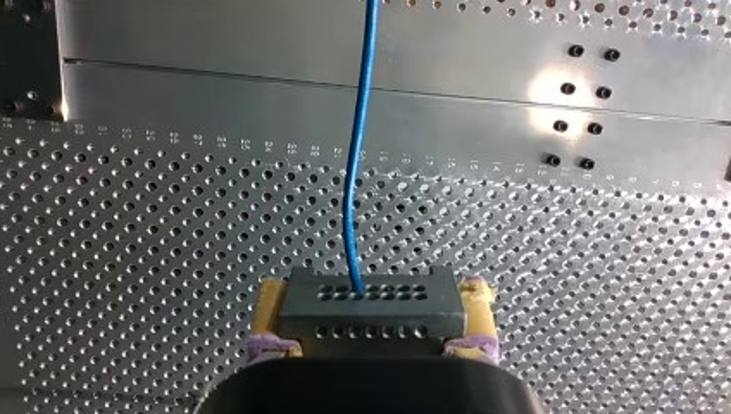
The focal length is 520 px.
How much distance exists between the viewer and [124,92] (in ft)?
1.43

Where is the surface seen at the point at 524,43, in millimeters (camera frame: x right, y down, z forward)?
(130, -146, 429)

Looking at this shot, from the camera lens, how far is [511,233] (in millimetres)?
480

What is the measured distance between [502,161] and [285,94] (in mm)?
198

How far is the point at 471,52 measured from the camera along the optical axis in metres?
0.43

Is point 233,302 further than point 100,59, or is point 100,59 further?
point 233,302

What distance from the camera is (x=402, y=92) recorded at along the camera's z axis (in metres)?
0.44

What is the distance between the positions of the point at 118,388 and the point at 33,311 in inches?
4.31

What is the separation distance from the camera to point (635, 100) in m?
0.45

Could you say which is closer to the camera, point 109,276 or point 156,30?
point 156,30

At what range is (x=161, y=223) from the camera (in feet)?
1.54

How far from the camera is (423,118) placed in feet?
1.46

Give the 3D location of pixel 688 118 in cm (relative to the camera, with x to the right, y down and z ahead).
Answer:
(27.8, -8.9, 45.0)

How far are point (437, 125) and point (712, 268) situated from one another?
30.1 cm

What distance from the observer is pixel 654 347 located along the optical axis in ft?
1.71

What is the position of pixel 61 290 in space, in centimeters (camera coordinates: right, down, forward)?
(-28.7, 6.5, 48.8)

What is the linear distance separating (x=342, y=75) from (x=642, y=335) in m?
0.38

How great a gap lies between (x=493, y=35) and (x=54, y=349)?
1.636ft

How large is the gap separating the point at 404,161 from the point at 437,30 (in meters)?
0.11

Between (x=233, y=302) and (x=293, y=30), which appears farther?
(x=233, y=302)

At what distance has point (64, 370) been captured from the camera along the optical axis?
514 millimetres
